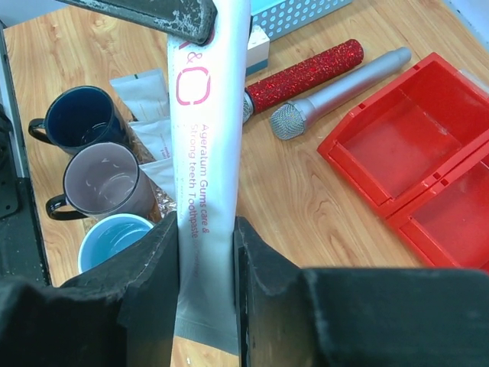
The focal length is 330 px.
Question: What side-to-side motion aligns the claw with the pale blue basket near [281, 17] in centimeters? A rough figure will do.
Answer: 9 centimeters right

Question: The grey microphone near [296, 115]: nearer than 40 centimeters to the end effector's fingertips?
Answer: yes

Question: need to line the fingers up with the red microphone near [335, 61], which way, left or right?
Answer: right

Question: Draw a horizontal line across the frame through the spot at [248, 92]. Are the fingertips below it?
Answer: yes

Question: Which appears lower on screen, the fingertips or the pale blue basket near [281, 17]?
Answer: the fingertips

